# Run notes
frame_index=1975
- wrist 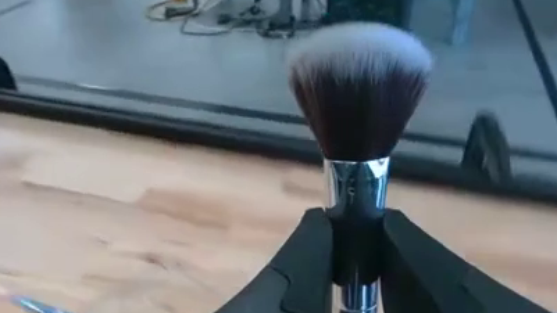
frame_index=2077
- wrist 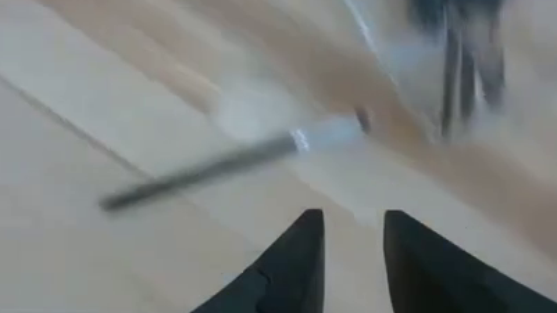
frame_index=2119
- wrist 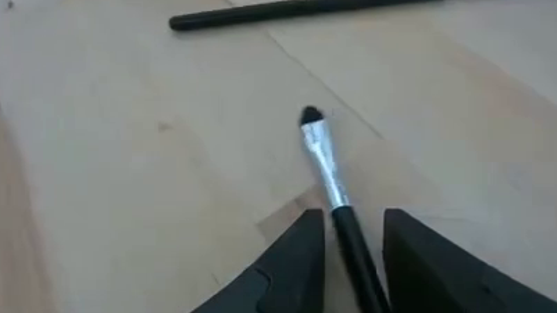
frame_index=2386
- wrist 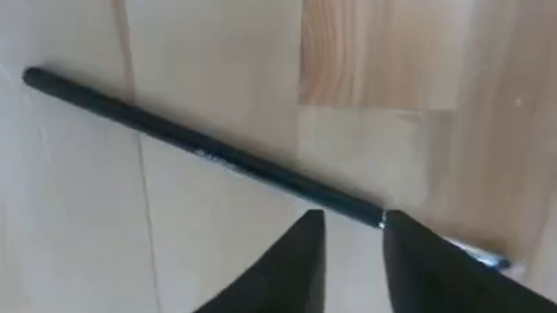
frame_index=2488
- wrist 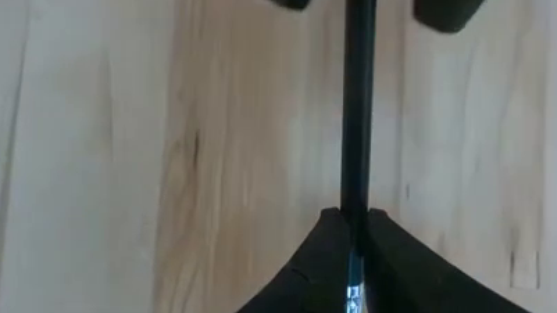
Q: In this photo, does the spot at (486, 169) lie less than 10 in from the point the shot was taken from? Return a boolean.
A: true
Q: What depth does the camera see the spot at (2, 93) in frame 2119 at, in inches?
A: 7.0
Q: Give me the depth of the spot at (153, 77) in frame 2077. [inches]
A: 9.6
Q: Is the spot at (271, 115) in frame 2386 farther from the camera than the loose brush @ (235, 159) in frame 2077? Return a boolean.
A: false
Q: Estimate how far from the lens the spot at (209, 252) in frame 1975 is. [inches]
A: 14.3
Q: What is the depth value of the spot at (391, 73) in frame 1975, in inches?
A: 3.3
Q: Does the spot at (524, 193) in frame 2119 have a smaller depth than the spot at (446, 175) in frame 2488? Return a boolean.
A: true
